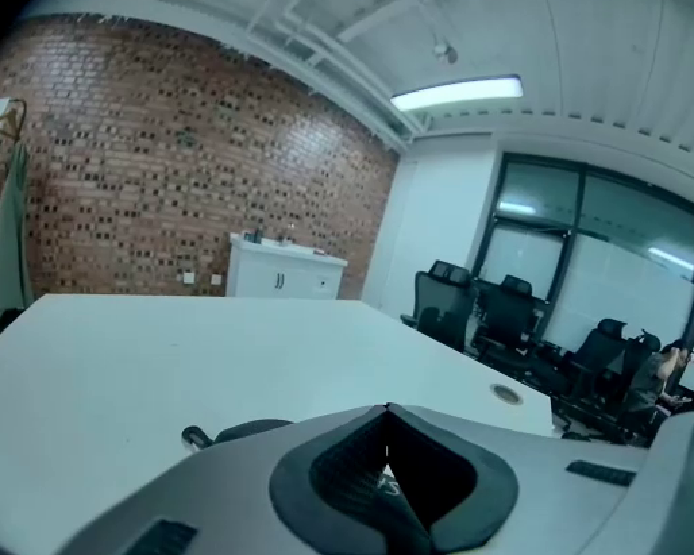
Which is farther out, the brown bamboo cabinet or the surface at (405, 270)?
I don't see the brown bamboo cabinet anywhere in the frame.

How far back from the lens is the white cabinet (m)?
Maybe 1.71 m.

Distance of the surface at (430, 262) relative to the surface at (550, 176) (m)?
Straight line: 1.78 m.

